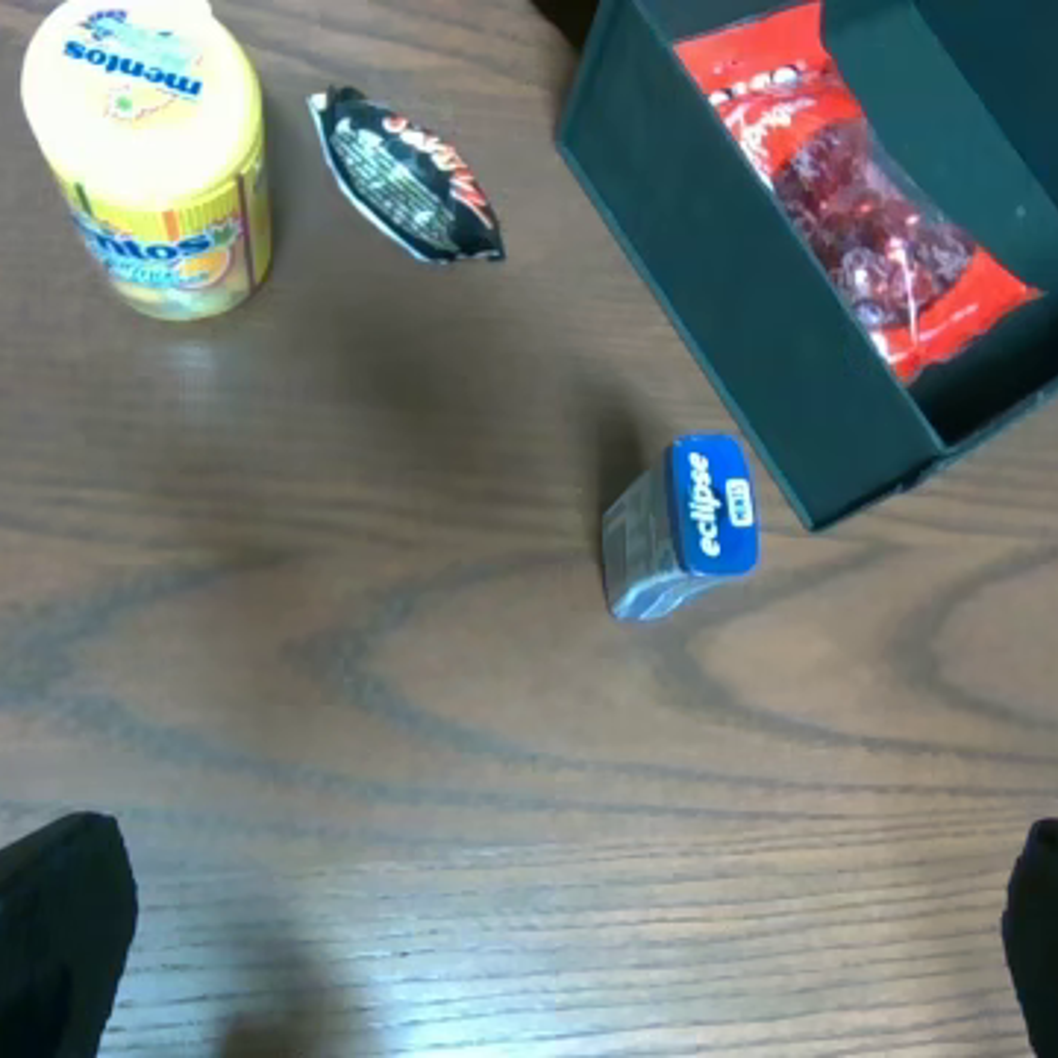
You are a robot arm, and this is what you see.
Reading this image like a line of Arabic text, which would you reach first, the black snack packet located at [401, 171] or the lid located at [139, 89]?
the black snack packet
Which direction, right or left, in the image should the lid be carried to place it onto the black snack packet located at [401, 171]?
right
